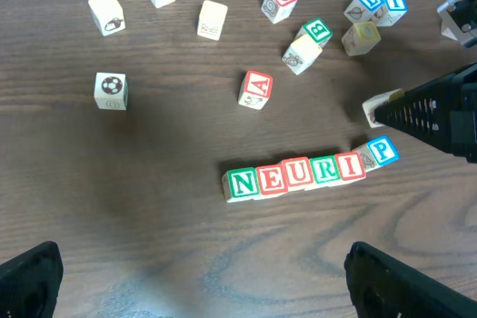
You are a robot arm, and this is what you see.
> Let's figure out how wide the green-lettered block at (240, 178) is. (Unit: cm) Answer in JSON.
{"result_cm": 3.4}
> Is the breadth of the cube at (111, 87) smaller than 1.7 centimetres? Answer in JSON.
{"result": false}
